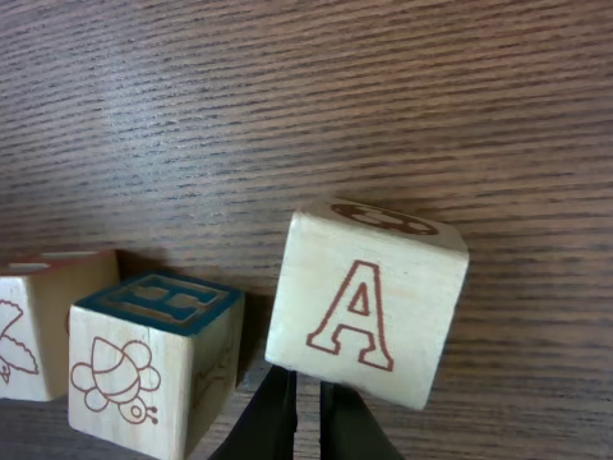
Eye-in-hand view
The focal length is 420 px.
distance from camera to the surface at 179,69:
10 cm
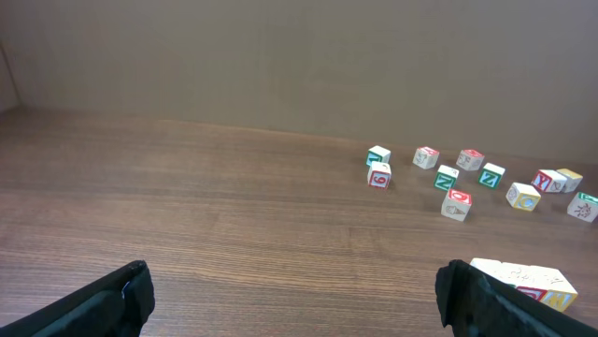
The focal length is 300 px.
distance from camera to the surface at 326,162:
53 cm
